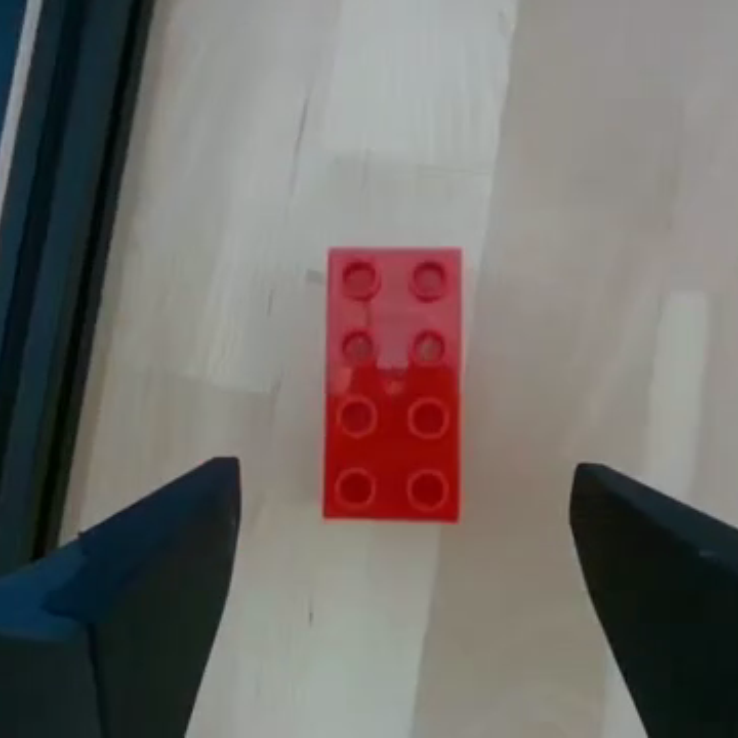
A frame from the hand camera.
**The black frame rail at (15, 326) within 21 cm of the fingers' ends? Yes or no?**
yes

